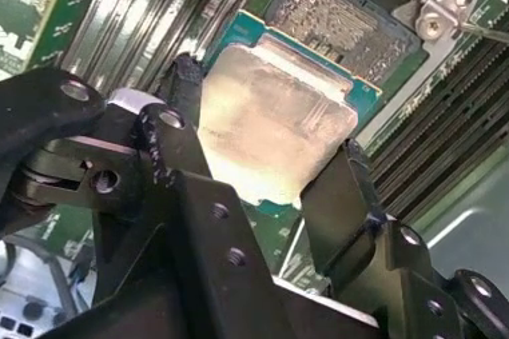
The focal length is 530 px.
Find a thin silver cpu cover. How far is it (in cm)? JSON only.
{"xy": [275, 116], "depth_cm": 14.2}
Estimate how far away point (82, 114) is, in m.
0.100
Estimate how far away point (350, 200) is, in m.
0.135
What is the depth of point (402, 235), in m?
0.119
